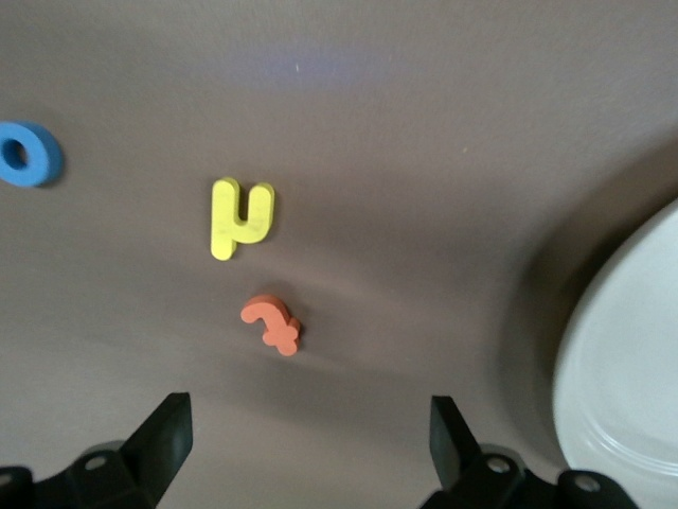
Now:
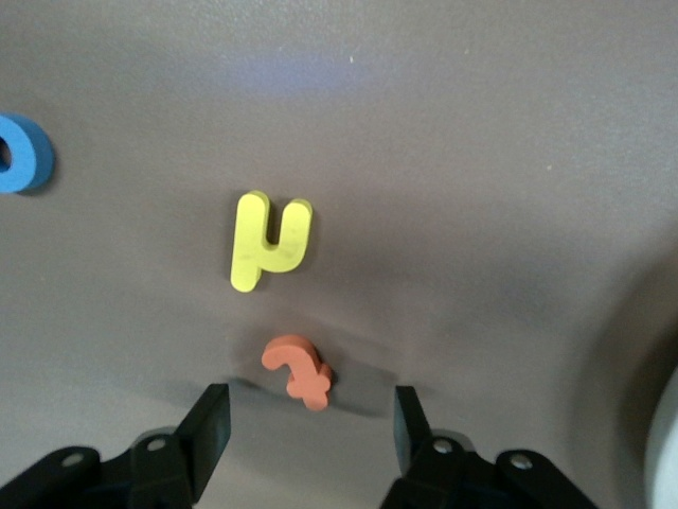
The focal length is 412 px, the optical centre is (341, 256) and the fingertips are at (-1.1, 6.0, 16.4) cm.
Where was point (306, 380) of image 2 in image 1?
[278, 331]
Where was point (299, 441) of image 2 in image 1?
[276, 381]
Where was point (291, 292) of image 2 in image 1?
[262, 257]
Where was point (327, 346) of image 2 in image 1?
[295, 302]
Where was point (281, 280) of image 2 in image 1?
[253, 249]
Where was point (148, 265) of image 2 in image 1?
[143, 242]
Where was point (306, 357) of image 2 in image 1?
[277, 312]
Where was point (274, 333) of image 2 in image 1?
[251, 292]
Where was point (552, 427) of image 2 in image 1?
[484, 349]
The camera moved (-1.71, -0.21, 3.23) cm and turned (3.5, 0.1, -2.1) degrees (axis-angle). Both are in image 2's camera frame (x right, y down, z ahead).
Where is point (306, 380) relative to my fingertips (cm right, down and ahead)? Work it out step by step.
Same point in image 1: (278, 331)
Lens distortion: small
Corrected for the turn = (278, 331) rotated by (-3.5, -0.1, 2.1) degrees = (273, 355)
Disparity in x = 273 - 306 = -33 px
Pixels from centre = 273 - 341 = -68 px
Depth = (focal length * move right - pixels from centre * move ahead) / disparity = (412 * (-1.71) - (-68) * 3.23) / (-33) = (-704.52 - (-219.64)) / (-33) = -484.88 / (-33) = 14.7 cm
Right of the camera = (x - centre x) * depth / focal length = (306 - 341) * 14.7 / 412 = -1.2 cm
Down from the camera = (y - centre y) * depth / focal length = (380 - 256) * 14.7 / 412 = 4.4 cm
From the fingertips = (right, down, depth) - fingertips = (-1.2, 4.4, 14.7) - (-1.1, 6.0, 16.4) = (-0.1, -1.6, -1.7) cm
Between the fingers? maybe
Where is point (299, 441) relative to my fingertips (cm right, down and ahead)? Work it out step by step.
Same point in image 1: (276, 381)
Lens distortion: small
Corrected for the turn = (276, 381) rotated by (-3.5, -0.1, 2.1) degrees = (269, 407)
Disparity in y = 407 - 441 = -34 px
Pixels from centre = 407 - 256 = 151 px
Depth = (focal length * move down - pixels from centre * move ahead) / disparity = (412 * (-0.21) - 151 * 3.23) / (-34) = (-86.52 - 487.73) / (-34) = -574.25 / (-34) = 16.9 cm
Right of the camera = (x - centre x) * depth / focal length = (299 - 341) * 16.9 / 412 = -1.7 cm
Down from the camera = (y - centre y) * depth / focal length = (441 - 256) * 16.9 / 412 = 7.6 cm
From the fingertips = (right, down, depth) - fingertips = (-1.7, 7.6, 16.9) - (-1.1, 6.0, 16.4) = (-0.6, 1.6, 0.5) cm
Between the fingers? maybe
